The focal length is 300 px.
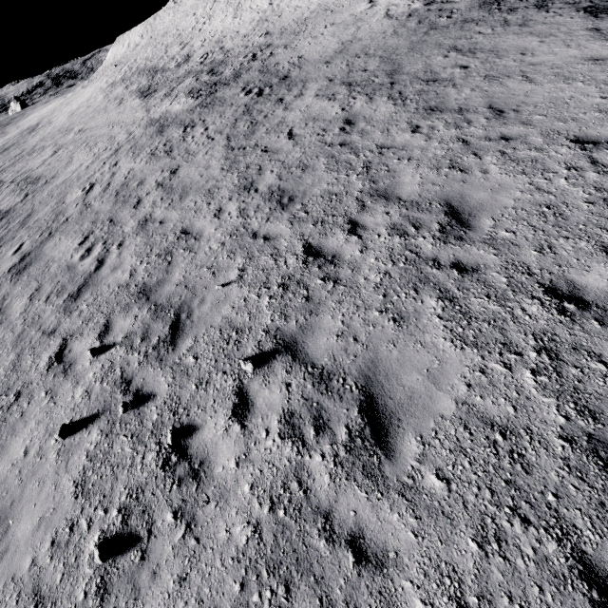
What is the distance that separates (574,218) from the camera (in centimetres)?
494

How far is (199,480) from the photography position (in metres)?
4.02

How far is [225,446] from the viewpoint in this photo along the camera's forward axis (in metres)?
4.21

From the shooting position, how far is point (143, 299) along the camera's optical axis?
6934 millimetres

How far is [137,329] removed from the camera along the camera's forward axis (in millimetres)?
6348

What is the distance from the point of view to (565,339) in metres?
3.82

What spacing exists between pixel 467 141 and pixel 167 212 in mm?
8473

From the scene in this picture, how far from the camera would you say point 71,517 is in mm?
4199

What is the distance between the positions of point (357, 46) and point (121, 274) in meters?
15.7

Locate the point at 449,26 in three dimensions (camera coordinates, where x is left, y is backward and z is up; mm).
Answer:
(-6213, -12953, 11840)

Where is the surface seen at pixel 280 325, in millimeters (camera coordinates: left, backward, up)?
(404, -5277, -371)

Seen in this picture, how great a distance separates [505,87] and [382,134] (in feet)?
11.3

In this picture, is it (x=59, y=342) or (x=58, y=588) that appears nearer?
(x=58, y=588)

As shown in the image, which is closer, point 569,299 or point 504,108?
point 569,299

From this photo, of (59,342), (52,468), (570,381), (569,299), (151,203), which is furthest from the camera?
(151,203)

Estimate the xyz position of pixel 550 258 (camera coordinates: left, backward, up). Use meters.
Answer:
(-3.73, -4.59, 0.68)

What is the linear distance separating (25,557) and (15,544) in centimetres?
30

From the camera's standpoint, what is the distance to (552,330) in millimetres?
3939

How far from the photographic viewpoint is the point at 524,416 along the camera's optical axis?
3.43m

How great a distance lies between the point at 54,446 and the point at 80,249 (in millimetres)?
6889

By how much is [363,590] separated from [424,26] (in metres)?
19.7

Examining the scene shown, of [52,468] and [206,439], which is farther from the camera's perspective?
[52,468]

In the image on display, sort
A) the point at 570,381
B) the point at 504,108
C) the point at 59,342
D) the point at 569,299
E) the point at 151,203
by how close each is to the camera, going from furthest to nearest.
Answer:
the point at 151,203, the point at 504,108, the point at 59,342, the point at 569,299, the point at 570,381
